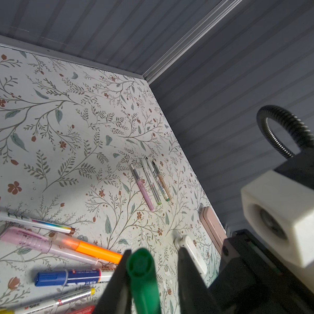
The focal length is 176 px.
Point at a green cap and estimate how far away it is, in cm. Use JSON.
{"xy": [142, 274], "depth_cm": 7.3}
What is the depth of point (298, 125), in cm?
11.3
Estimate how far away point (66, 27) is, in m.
0.404
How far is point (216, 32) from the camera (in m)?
0.662
